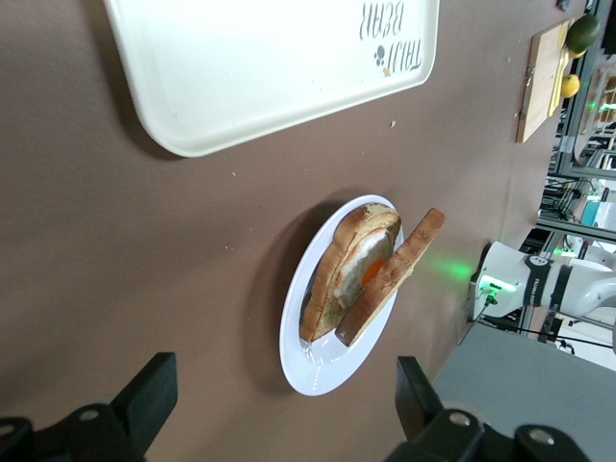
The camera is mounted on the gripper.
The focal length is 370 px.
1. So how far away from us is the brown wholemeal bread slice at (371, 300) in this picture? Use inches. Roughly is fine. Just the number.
12
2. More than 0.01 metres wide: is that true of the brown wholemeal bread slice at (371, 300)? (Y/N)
Y
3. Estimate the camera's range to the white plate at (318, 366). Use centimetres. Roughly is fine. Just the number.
39
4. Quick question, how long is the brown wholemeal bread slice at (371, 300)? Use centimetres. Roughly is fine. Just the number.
16
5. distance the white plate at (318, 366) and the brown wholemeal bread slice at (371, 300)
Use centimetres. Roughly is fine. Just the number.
12
